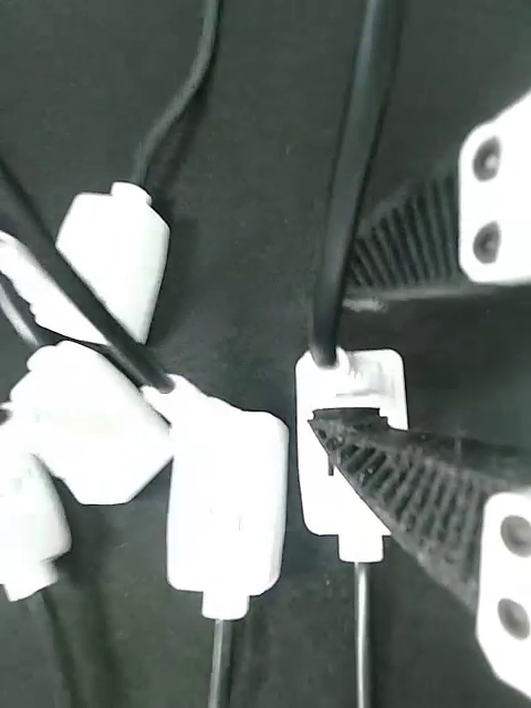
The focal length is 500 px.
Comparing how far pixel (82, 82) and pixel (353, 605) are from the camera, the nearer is pixel (353, 605).
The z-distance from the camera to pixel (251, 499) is 5.4 in.
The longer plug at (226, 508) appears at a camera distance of 5.4 in.
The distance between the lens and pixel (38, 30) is 8.7 in.
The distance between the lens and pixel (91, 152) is 7.9 in.
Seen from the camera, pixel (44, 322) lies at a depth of 6.6 in.
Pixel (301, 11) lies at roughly 7.5 in from the camera.
